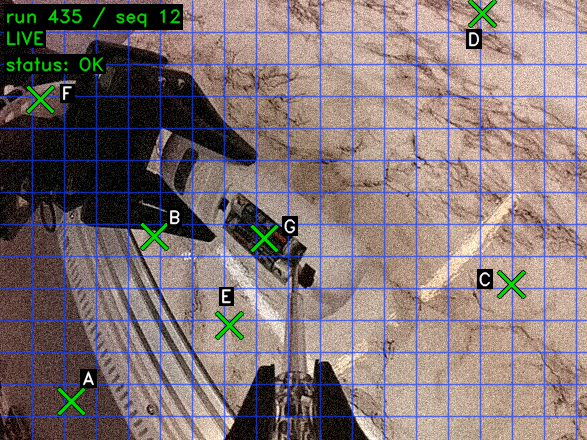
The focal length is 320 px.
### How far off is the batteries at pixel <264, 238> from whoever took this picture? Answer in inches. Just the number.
5.6

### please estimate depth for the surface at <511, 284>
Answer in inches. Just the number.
6.7

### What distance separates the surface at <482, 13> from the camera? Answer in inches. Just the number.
8.9

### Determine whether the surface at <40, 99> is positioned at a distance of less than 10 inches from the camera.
yes

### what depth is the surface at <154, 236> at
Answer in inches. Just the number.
11.6

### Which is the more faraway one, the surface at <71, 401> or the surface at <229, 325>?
surface at <71, 401>

